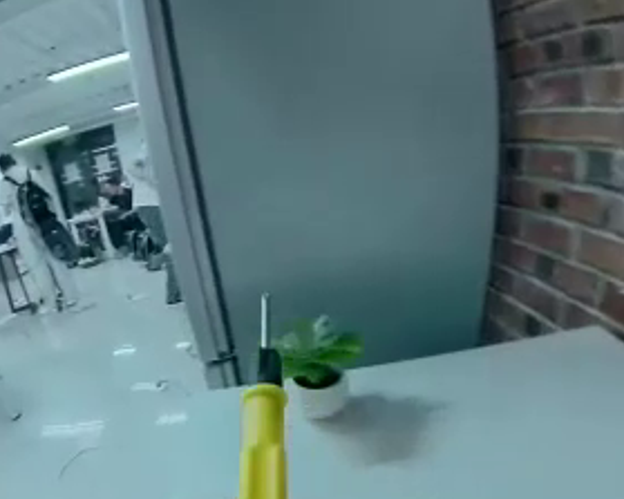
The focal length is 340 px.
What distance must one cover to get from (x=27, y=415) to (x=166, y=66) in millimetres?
1954

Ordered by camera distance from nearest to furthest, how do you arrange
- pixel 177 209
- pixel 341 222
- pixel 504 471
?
pixel 504 471, pixel 177 209, pixel 341 222

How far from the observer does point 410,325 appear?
587 mm

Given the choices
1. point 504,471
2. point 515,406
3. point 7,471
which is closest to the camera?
point 504,471

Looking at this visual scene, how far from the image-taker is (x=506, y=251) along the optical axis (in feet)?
2.114

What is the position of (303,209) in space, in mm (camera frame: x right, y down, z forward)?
(-12, -57, 495)

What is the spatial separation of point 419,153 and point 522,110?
0.233m

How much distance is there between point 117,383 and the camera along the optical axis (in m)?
1.556

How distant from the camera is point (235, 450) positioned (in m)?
0.261

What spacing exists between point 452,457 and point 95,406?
1.772 meters

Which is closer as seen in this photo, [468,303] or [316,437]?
[316,437]

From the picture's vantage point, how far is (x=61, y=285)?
290.9 centimetres

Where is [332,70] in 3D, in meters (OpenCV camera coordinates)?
(0.031, -0.244, 0.463)

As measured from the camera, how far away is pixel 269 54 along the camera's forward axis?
1.440 feet

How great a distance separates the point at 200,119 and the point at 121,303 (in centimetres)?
291.5

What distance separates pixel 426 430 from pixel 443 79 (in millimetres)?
486

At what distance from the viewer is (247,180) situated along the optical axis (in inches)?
18.33

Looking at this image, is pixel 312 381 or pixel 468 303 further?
pixel 468 303

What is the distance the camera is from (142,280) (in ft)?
11.070

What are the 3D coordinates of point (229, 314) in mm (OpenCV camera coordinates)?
(-126, 96, 499)

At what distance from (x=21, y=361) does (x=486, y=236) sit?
2926mm

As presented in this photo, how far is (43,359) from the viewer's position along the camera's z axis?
1.904 metres
